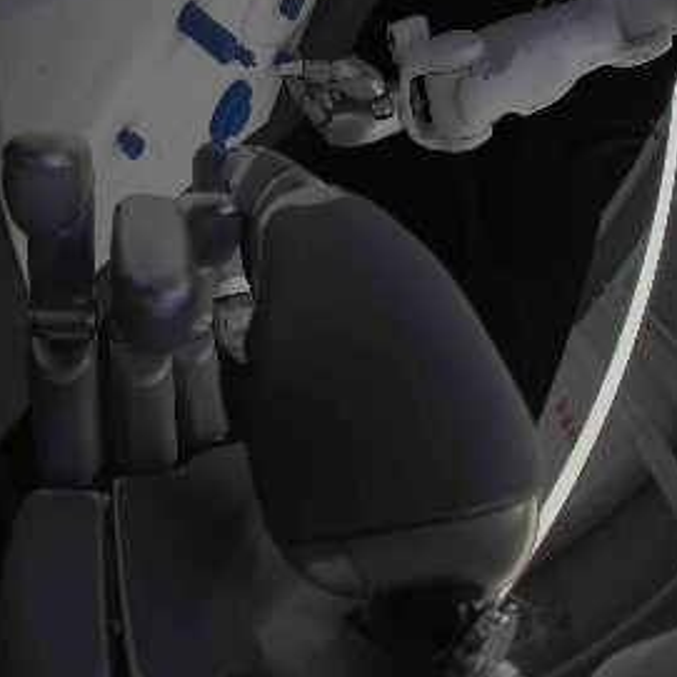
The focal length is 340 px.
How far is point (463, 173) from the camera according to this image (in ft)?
2.975

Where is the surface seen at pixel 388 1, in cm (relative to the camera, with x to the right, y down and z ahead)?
(17.7, -75.9, 76.1)

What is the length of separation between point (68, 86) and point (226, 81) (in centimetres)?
18.7

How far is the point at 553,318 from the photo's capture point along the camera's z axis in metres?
1.162

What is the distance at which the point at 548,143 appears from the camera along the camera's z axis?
0.963m

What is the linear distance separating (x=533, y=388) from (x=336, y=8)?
48.76 inches

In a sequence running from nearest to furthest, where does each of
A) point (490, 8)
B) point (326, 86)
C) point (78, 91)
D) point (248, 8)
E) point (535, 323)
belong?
point (78, 91), point (248, 8), point (326, 86), point (490, 8), point (535, 323)

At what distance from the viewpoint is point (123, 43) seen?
0.365 ft

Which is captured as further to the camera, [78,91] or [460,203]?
[460,203]

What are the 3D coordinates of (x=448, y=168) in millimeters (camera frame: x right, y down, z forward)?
(326, -372, 893)

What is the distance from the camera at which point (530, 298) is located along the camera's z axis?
1.096 m

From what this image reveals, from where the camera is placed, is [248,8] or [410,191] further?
[410,191]

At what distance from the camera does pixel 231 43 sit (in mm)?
139

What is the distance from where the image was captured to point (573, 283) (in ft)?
3.791

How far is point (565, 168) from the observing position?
101.0 centimetres

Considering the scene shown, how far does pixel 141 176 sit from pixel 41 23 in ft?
0.544

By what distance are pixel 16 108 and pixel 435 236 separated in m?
0.965

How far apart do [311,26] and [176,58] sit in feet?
0.976

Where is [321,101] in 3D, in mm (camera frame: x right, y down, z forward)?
(-16, -222, 354)

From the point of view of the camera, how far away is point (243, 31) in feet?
0.720

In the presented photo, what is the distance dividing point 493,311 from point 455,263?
0.673 feet

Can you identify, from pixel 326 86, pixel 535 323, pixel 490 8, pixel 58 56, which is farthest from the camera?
pixel 535 323

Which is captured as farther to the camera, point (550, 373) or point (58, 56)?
point (550, 373)
